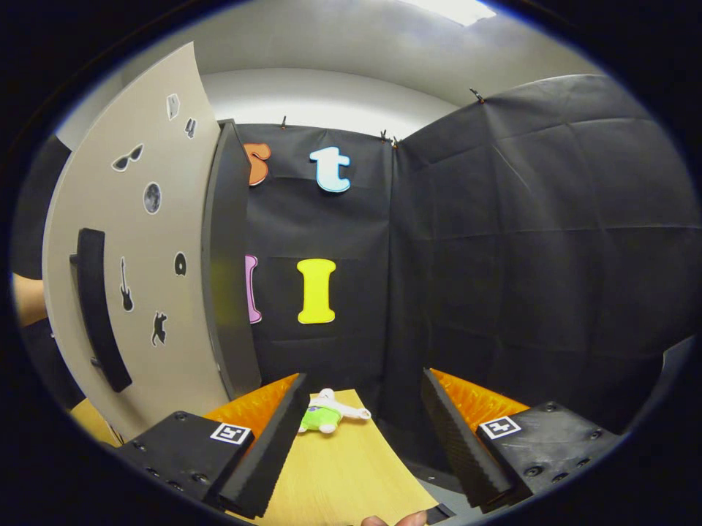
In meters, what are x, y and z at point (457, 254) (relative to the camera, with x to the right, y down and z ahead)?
(0.336, -0.032, 0.684)

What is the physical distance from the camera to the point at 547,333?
15.19 inches

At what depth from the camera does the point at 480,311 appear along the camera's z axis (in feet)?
1.93

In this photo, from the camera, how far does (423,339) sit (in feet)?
2.62

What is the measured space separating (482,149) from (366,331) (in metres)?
0.91

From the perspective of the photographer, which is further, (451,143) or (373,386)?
(373,386)

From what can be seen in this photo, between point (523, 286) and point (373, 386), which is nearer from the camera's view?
point (523, 286)

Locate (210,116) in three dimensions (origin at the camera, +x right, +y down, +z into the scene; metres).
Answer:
(-0.263, -0.309, 0.292)

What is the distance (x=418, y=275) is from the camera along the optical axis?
0.85 meters

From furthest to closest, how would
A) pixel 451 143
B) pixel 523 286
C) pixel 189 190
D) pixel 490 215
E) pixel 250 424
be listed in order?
pixel 451 143 → pixel 490 215 → pixel 523 286 → pixel 189 190 → pixel 250 424

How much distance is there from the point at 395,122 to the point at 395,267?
0.91 metres

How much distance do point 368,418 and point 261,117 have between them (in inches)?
54.91

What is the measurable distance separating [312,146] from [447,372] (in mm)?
1136

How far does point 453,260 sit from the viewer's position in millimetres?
699

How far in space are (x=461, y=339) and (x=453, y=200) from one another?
512 mm

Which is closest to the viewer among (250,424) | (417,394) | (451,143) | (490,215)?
(250,424)

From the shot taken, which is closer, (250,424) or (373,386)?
(250,424)

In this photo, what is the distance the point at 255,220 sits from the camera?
0.81 m

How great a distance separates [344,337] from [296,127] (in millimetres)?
1068

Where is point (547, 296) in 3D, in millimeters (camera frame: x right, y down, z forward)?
(462, 86, 403)

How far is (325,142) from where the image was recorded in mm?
910

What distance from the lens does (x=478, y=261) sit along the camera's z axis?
607 mm

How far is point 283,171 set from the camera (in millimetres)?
843
